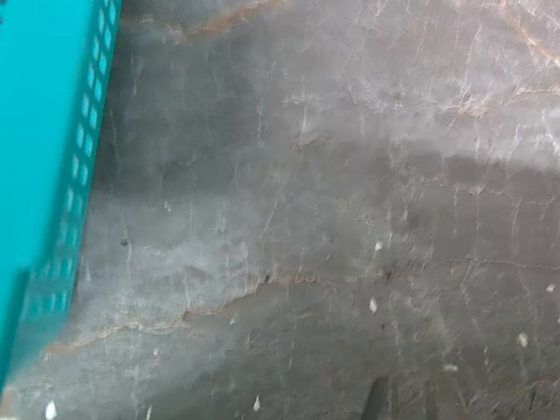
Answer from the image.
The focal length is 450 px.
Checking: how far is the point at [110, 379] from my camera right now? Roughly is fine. 21 cm
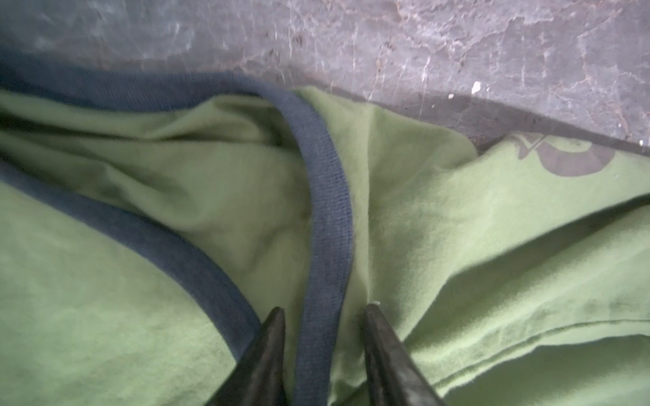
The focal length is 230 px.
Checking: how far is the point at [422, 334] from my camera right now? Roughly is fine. 10 cm
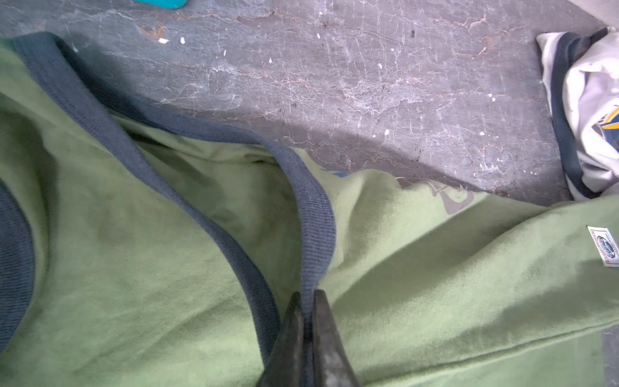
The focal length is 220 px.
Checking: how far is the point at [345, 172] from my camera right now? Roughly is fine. 21 cm
